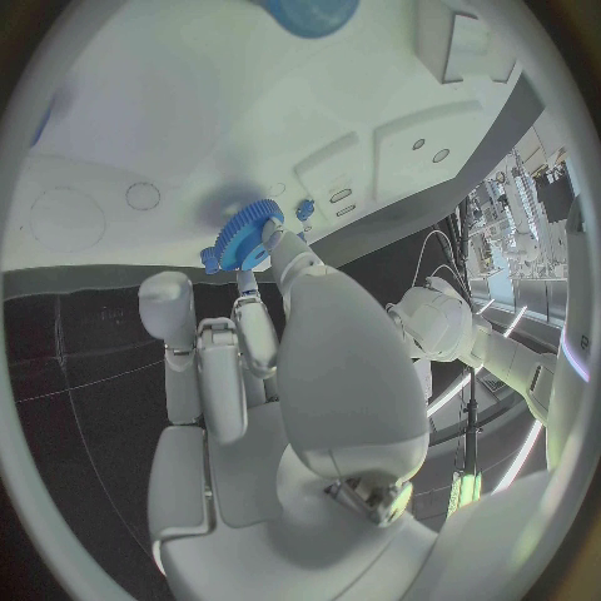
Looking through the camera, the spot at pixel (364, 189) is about 16 cm away.
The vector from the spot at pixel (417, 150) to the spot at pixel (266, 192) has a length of 14 cm.
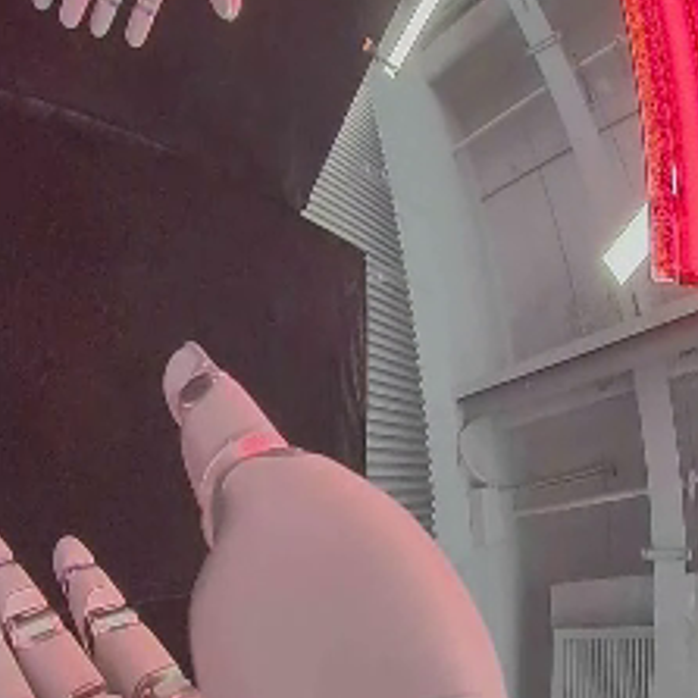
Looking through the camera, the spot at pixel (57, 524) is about 59 cm away.
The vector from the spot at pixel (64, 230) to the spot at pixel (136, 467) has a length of 42 cm.
